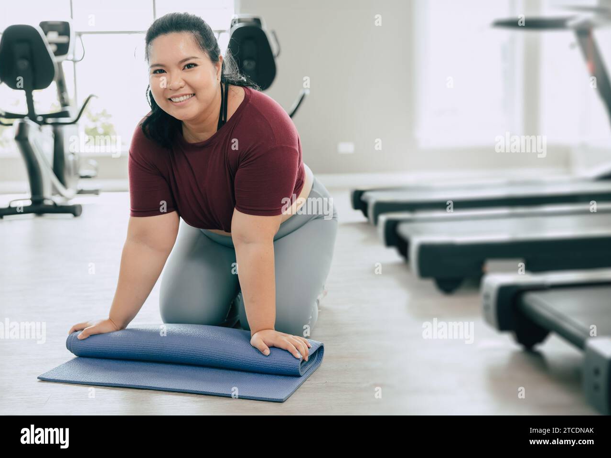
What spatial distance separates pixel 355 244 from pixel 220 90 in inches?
75.9

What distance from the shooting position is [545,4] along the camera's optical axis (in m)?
6.45

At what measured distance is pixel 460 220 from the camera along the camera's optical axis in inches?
114

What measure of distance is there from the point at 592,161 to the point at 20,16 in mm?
6183

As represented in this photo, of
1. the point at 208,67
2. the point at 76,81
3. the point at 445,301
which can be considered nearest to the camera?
the point at 208,67

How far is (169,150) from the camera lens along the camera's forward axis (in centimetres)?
153

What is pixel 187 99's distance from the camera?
138 cm

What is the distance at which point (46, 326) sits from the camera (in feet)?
6.40

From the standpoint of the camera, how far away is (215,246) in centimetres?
186

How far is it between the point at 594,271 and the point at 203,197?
124cm

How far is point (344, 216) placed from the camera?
169 inches

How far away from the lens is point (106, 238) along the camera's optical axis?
356 centimetres

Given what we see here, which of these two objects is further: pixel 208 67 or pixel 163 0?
pixel 163 0

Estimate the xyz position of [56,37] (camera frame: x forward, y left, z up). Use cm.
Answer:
(465, 196, 150)

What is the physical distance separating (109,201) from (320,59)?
2.64 meters

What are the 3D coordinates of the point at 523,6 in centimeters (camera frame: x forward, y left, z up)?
(659, -243, 248)

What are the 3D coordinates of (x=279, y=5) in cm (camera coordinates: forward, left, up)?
(610, 27, 231)

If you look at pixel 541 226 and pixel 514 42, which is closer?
pixel 541 226

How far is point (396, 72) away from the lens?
6321mm

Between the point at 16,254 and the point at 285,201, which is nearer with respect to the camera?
the point at 285,201

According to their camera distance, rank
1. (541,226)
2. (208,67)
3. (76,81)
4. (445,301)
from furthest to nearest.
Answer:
(76,81)
(541,226)
(445,301)
(208,67)

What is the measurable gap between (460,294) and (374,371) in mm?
817

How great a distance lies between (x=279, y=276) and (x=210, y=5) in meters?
5.14
